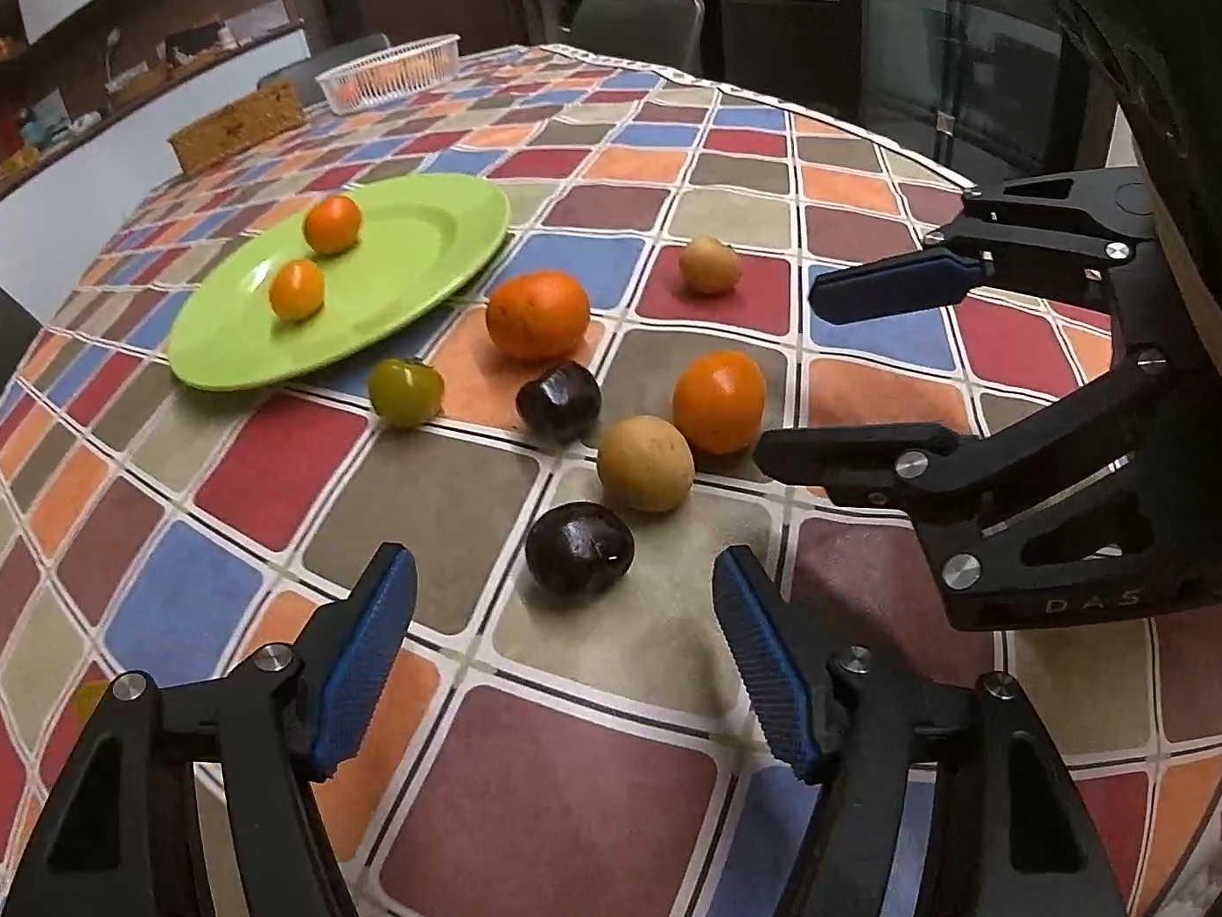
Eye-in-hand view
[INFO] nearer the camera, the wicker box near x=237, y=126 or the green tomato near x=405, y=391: The green tomato
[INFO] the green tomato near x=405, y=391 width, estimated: 29 millimeters
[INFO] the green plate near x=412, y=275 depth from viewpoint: 278 millimeters
